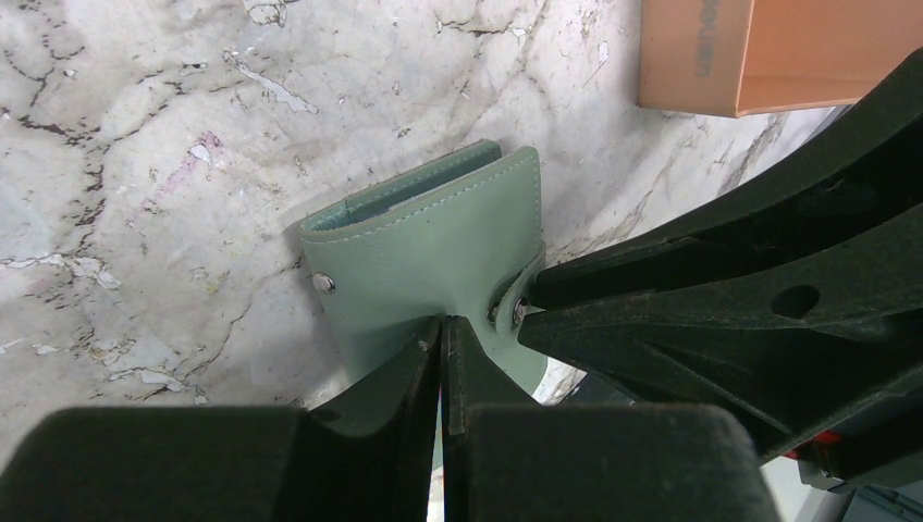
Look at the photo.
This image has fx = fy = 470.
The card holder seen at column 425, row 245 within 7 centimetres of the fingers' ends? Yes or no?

yes

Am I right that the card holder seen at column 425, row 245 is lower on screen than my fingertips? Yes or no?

no

